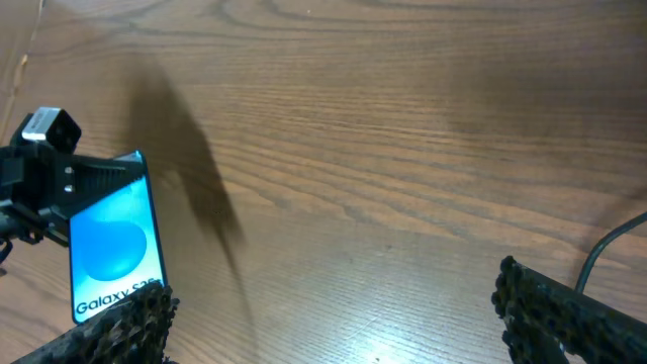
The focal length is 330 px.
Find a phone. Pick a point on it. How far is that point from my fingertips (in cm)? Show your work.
Where the fingertips would meet: pixel (319, 301), depth ≈ 9.5 cm
Phone: pixel (115, 248), depth ≈ 28.0 cm
Forward = object depth - fingertip depth = 28.0 - 9.5 = 18.5 cm
Right of the fingertips ≈ -17.6 cm
Down from the fingertips ≈ 2.3 cm
Total distance = sqrt(forward^2 + right^2 + down^2) = sqrt(18.5^2 + (-17.6)^2 + 2.3^2) = 25.6 cm
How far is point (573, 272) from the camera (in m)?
0.230
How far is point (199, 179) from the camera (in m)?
0.401
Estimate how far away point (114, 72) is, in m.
0.523
